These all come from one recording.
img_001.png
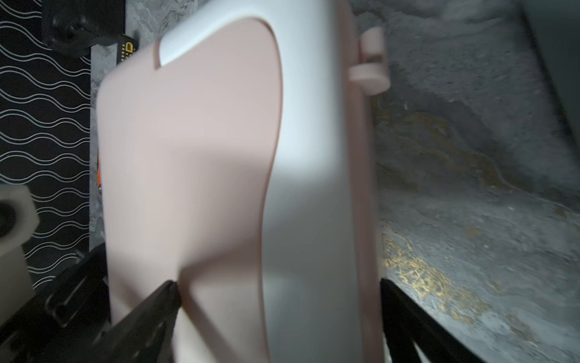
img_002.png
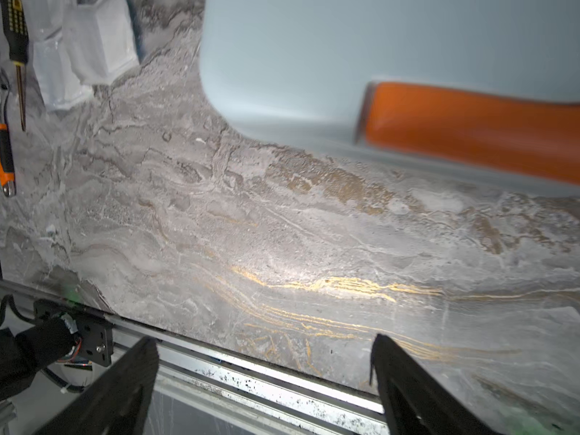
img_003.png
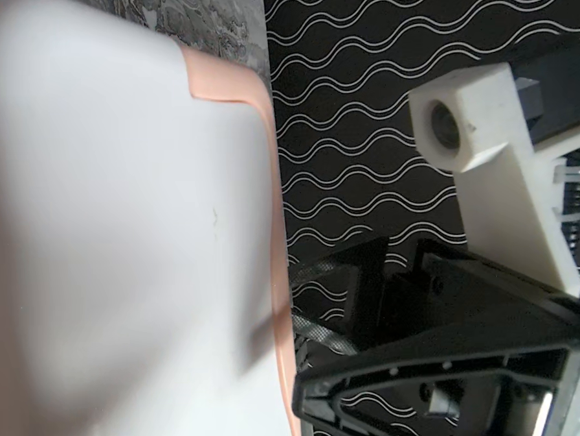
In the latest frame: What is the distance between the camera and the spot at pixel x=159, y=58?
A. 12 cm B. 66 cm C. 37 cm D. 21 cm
A

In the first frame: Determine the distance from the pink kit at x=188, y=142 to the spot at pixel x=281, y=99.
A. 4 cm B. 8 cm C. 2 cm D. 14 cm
A

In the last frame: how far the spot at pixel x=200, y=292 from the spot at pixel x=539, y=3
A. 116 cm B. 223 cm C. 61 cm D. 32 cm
C

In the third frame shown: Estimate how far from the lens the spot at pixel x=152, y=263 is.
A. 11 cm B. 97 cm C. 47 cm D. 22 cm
A

